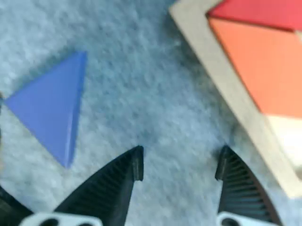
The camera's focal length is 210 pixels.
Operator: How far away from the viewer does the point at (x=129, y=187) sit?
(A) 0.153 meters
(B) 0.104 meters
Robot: B
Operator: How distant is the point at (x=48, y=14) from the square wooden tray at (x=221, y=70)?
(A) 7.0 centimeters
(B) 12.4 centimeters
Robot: A
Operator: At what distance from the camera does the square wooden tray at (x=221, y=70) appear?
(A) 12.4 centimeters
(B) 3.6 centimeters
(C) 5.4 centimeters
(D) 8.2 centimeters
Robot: D
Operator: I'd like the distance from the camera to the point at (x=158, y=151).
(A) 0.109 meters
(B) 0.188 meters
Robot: A
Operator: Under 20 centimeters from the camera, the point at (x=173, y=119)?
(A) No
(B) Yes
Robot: B
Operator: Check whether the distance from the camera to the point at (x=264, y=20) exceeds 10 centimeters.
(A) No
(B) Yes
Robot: A
